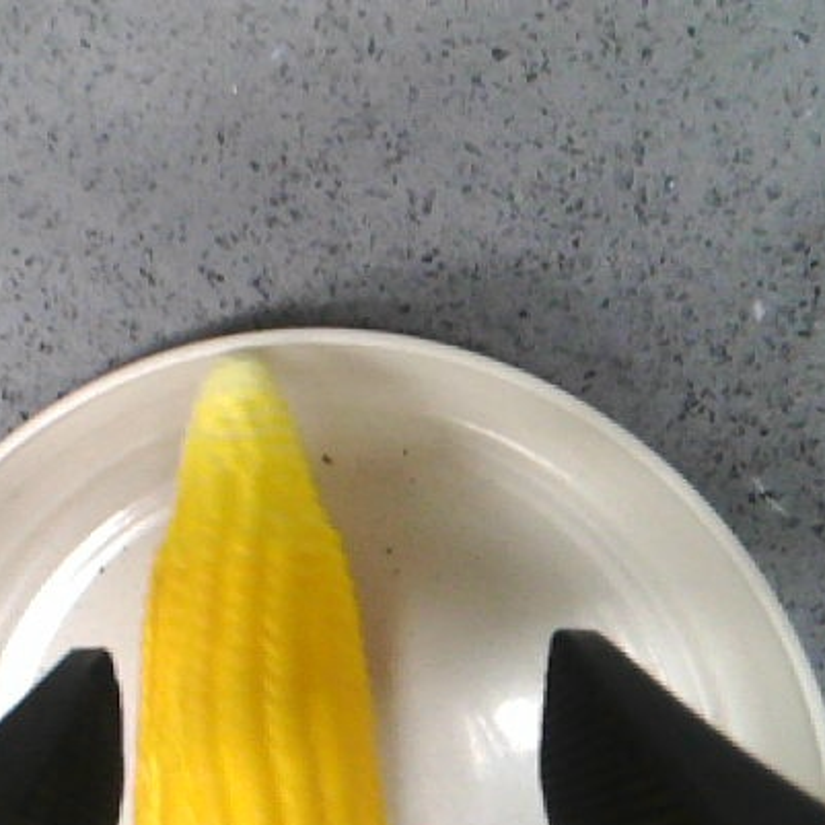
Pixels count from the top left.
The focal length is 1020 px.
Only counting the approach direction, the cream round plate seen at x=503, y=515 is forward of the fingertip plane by 0.09 m.
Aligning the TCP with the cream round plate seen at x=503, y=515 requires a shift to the right.
